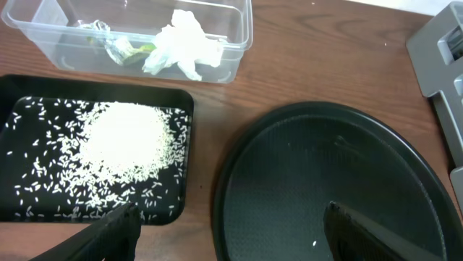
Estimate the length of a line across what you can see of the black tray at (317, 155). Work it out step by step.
Physical size: about 34.6 cm
Opposite edges: (217, 181), (439, 181)
Size in pixels = 439 - 217 = 222 px
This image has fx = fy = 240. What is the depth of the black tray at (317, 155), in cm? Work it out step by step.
Distance from the camera = focal length * physical size / size in pixels = 240 * 34.6 / 222 = 37.4 cm
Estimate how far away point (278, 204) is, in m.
0.33
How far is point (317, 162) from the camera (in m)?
0.37
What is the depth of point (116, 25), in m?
0.44
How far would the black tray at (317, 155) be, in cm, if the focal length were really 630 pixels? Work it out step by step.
Distance from the camera = focal length * physical size / size in pixels = 630 * 34.6 / 222 = 98.2 cm
